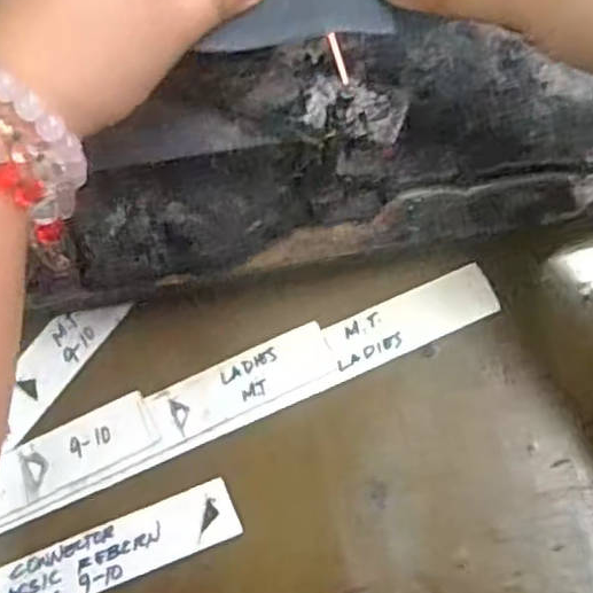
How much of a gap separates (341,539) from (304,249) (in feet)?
0.413

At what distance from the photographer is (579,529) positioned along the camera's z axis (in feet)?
1.052

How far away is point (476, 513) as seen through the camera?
32.3 cm

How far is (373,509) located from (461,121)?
175 millimetres

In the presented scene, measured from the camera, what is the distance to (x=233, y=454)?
0.326 m

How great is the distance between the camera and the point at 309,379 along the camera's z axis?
1.104 feet

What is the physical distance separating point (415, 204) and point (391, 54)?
0.245 feet

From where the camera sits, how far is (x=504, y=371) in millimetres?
343

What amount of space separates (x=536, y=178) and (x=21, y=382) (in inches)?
9.71

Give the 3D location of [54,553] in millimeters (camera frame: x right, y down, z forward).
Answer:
(-105, 111, 312)

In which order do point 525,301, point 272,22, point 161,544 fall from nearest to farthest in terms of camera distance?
point 272,22 → point 161,544 → point 525,301

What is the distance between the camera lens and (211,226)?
32.3 centimetres

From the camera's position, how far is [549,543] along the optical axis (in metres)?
0.319

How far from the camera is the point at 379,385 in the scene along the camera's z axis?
339 millimetres

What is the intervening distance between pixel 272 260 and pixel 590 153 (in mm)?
147

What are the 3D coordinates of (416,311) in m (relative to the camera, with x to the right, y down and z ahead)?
(0.055, 0.007, 0.349)

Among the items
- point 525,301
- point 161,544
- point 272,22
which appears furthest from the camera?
point 525,301

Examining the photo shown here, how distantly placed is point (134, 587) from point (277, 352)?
12.0 centimetres

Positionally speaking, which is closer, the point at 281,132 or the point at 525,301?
the point at 281,132

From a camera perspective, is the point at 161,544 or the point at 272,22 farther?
the point at 161,544

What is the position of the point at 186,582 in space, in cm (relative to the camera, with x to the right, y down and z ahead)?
(-4.7, 12.3, 31.2)

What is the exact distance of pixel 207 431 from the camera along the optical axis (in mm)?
328

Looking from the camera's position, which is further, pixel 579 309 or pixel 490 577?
pixel 579 309
